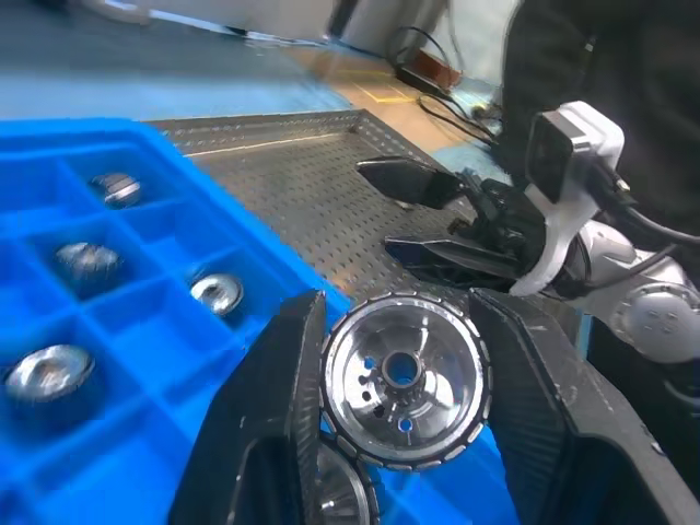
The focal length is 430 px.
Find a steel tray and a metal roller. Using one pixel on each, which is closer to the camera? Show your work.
Steel tray: at (295, 186), depth: about 45.3 cm
Metal roller: at (404, 378), depth: about 9.1 cm
Comparison: 9.1 < 45.3
Closer to the camera: metal roller
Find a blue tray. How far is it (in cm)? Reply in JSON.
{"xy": [143, 349], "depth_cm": 23.1}
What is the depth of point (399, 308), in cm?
9.7
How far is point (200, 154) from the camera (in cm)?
41.6
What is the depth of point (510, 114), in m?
0.646
